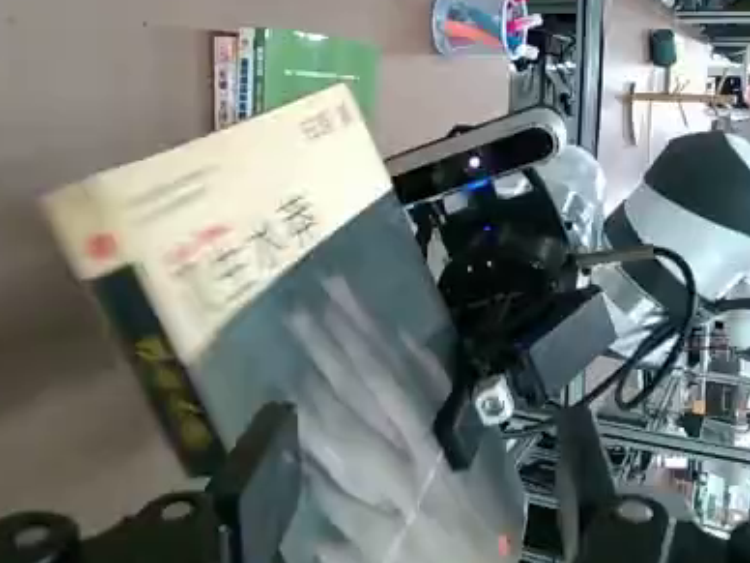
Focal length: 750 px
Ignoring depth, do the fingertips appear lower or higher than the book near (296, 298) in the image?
Lower.
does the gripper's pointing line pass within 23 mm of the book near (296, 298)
No.
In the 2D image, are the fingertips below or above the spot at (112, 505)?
Above.
